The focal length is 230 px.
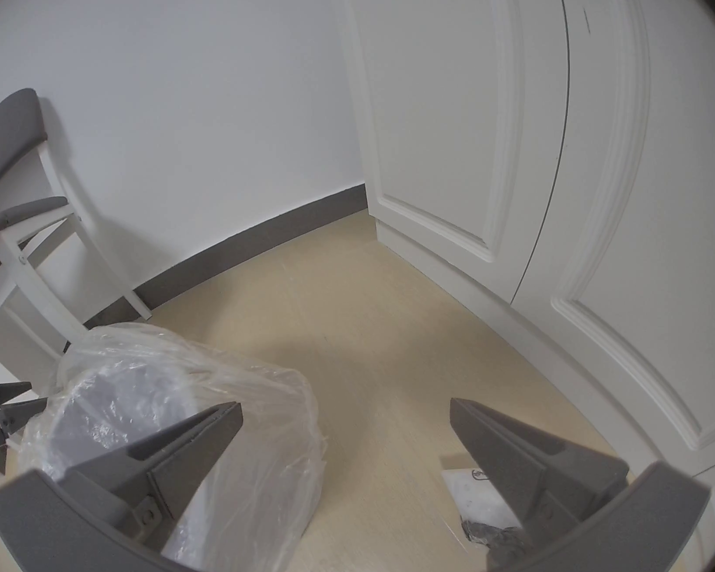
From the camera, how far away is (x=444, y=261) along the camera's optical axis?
16.45 inches

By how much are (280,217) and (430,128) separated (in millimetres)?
512

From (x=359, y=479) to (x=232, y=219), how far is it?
0.675m

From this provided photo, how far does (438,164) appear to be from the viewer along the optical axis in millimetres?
310

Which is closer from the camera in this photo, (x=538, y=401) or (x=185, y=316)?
(x=538, y=401)

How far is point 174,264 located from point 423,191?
0.689 meters

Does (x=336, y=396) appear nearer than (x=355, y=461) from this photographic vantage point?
No

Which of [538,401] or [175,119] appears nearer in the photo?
[538,401]

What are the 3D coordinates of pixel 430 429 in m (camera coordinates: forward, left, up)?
(0.278, -0.106, -0.200)

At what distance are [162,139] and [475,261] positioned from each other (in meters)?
0.729

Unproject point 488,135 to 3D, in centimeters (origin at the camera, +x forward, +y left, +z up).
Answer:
(21.8, -15.7, 17.7)

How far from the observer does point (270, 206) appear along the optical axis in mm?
627

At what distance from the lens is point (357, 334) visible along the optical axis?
16.44 inches

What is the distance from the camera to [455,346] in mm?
370

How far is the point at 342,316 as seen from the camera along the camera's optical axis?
455 millimetres

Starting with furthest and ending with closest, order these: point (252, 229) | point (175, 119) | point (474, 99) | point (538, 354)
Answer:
point (252, 229), point (175, 119), point (538, 354), point (474, 99)

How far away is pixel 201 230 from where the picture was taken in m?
0.551

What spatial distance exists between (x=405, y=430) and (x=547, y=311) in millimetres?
252

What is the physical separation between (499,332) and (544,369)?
3.95 inches

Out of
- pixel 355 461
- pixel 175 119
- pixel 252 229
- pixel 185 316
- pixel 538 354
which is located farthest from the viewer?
pixel 252 229

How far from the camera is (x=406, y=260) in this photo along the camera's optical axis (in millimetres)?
555

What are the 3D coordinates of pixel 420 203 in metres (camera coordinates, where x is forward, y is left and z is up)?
(0.388, -0.115, 0.148)

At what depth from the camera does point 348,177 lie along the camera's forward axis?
2.330 ft
